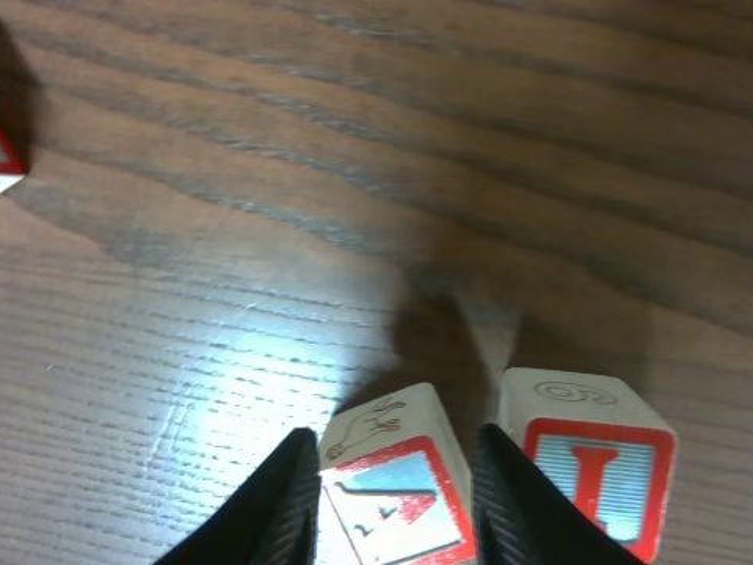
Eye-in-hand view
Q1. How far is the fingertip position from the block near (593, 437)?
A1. 40 millimeters.

